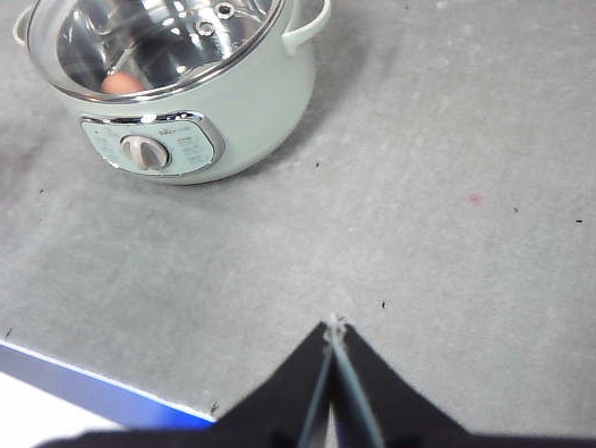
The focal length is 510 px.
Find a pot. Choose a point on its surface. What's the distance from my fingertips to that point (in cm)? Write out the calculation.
Where the fingertips would meet: pixel (338, 332), depth ~ 13.4 cm
Pot: pixel (193, 111), depth ~ 41.7 cm
Forward = object depth - fingertip depth = 41.7 - 13.4 = 28.3 cm
Right of the fingertips ~ -11.9 cm
Down from the fingertips ~ -12.6 cm
Distance = sqrt(forward**2 + right**2 + down**2) = sqrt(28.3**2 + (-11.9)**2 + (-12.6)**2) = 33.2 cm
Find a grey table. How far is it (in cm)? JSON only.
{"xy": [477, 189], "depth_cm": 47.2}
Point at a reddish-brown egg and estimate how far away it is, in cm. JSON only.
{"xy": [124, 82], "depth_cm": 50.5}
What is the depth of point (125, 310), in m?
0.465
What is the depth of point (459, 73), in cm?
54.0
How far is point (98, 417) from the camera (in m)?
0.425
